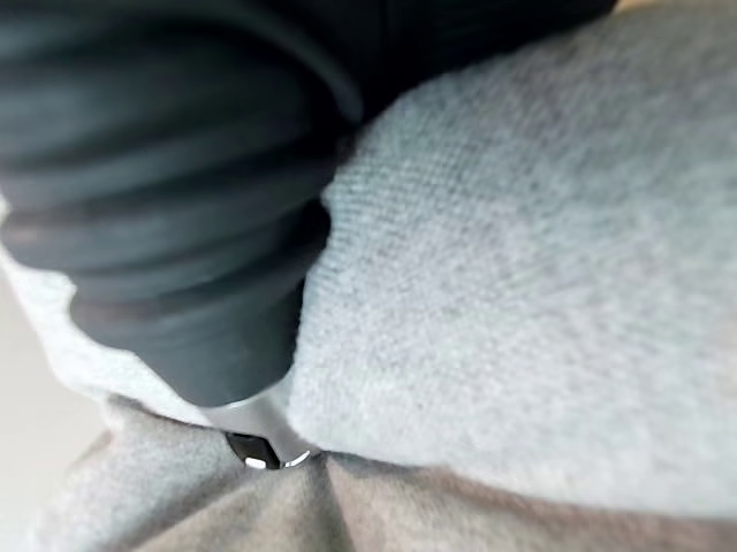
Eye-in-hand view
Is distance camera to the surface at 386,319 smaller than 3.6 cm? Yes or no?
no
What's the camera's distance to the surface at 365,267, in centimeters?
6.6 cm
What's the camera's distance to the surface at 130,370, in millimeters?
89 mm
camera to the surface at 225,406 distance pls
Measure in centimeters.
8.0 cm
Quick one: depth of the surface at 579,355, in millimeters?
50 mm
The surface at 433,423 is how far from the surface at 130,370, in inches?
3.0 in
